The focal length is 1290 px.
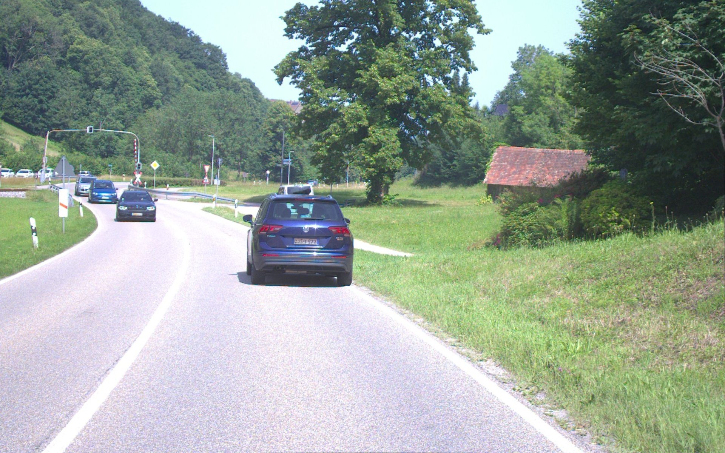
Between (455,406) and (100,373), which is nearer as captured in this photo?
(455,406)

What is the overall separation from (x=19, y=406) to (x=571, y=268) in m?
9.96

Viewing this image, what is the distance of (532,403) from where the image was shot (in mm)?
10057

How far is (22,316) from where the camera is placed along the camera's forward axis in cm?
1648

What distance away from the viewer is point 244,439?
27.1 ft

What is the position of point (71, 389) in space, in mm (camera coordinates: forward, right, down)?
(10460, -2329, 1343)

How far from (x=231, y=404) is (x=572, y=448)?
2795mm

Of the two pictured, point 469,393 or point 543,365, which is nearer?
point 469,393

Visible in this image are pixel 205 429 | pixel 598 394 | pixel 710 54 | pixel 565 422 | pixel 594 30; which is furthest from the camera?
pixel 594 30

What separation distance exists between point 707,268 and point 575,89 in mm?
15680

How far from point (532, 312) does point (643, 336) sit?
306cm

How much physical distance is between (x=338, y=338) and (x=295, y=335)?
0.54 meters

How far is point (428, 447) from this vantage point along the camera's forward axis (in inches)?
320

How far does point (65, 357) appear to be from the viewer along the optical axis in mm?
12466

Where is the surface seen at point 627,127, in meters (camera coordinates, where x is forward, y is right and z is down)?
(29.91, 6.17, -2.17)

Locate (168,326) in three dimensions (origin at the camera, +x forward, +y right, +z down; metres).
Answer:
(15.45, -2.29, 1.24)

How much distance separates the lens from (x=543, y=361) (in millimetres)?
11789

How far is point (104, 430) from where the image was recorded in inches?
334

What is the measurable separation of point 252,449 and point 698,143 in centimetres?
2240

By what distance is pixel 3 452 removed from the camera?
773 cm

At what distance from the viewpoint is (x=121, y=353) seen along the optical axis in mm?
12714

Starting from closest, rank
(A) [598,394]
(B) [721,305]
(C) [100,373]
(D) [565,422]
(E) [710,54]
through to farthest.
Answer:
(D) [565,422] < (A) [598,394] < (C) [100,373] < (B) [721,305] < (E) [710,54]

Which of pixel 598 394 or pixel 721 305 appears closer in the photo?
pixel 598 394
